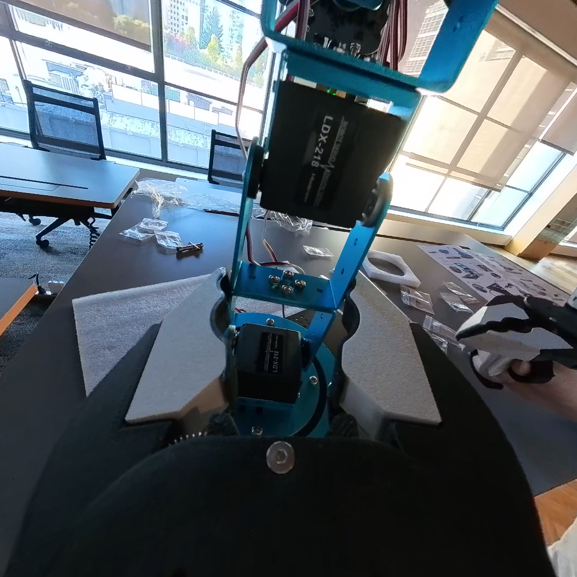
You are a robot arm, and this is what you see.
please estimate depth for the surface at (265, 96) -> 3.0 m, roughly.
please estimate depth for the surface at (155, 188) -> 0.5 m, roughly.
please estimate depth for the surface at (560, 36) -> 3.1 m, roughly.
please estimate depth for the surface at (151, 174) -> 2.9 m, roughly.
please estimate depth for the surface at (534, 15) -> 2.9 m, roughly.
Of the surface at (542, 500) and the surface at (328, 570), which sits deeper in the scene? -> I think the surface at (542, 500).
